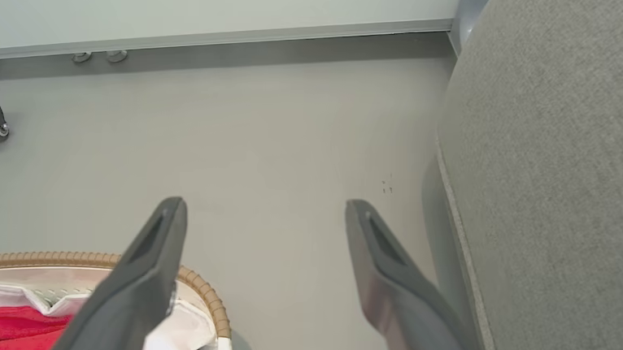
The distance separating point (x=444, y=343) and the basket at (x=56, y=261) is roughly 32.9 centimeters.
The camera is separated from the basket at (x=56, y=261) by 30.1 centimeters.
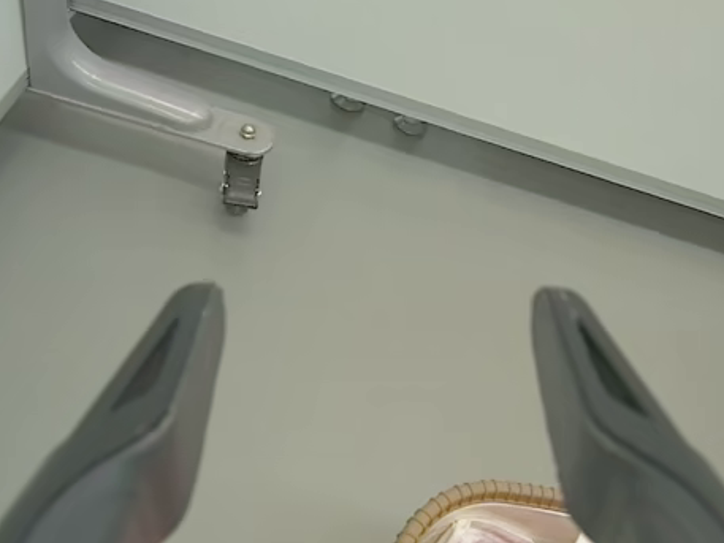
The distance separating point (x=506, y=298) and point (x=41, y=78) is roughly 44.4 centimeters.
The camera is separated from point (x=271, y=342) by 62.7 centimeters.
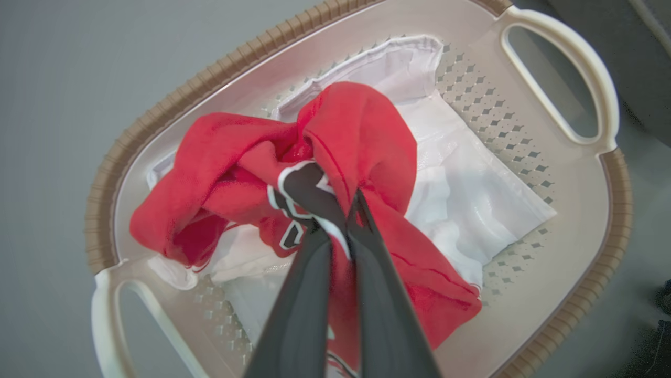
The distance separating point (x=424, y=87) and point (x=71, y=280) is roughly 41.3 centimeters.
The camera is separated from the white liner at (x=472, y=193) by 23.4 centimeters.
